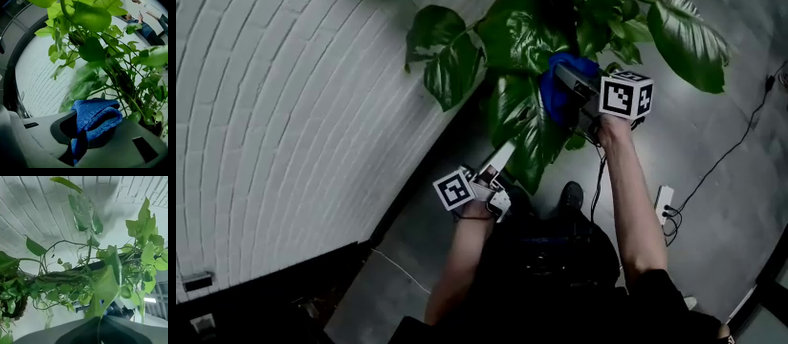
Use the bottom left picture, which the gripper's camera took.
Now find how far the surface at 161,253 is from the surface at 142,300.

About 42.3 cm.

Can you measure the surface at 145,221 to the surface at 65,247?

approx 72.7 cm

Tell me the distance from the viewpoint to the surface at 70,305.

I'd estimate 53.9 cm.

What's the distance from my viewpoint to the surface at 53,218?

Estimated at 52.4 cm.

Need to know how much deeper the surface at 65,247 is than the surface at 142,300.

49.8 cm.

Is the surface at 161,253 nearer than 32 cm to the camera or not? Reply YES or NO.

NO

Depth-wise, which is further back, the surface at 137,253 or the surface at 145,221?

I'd go with the surface at 137,253.

